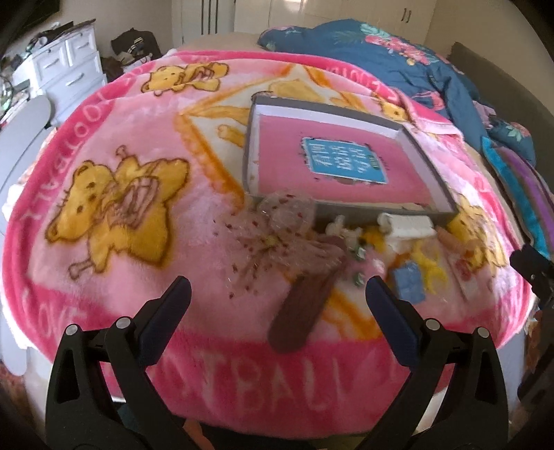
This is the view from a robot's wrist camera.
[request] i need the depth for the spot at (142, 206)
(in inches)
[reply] 8.0 inches.
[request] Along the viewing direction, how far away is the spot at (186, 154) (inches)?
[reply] 10.3 inches.
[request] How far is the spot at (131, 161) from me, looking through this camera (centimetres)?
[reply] 24.7 centimetres.
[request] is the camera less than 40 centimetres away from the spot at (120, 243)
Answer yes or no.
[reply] Yes.
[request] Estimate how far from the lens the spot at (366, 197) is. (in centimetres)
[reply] 26.3 centimetres.
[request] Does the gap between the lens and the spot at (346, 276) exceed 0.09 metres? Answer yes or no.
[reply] Yes.
